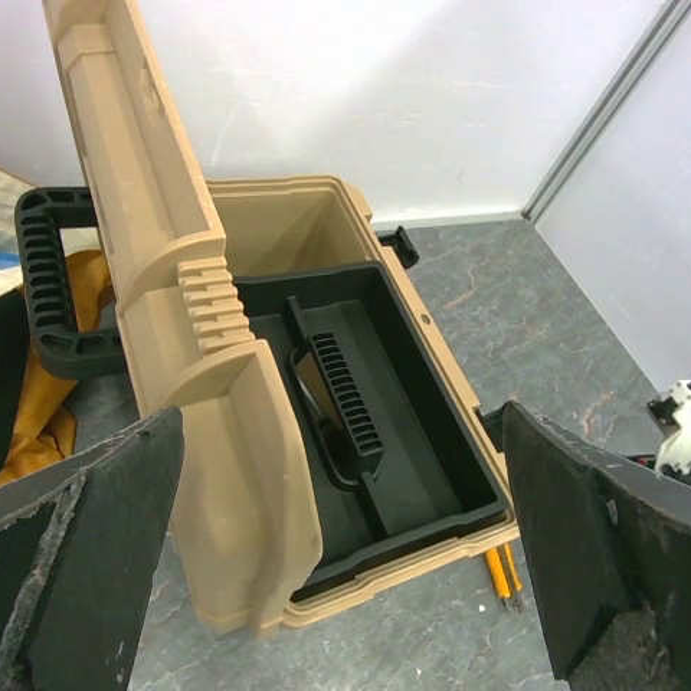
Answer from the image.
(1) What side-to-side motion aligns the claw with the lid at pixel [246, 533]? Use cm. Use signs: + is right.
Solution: -3.2
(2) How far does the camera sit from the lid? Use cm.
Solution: 18.5
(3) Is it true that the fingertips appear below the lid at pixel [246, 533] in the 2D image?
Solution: no
